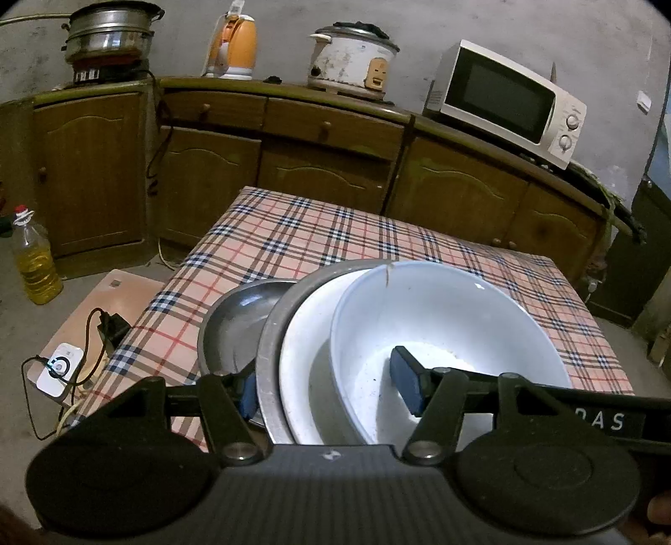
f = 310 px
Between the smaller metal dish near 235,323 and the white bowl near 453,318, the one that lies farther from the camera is the smaller metal dish.
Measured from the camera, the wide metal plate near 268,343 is 12 centimetres away.
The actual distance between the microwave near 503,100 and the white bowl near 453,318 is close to 87 centimetres.
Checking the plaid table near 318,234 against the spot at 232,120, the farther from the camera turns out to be the spot at 232,120.
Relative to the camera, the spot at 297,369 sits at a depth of 12 centimetres.
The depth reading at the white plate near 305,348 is 12 centimetres.
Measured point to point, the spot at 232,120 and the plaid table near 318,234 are 49 centimetres apart.
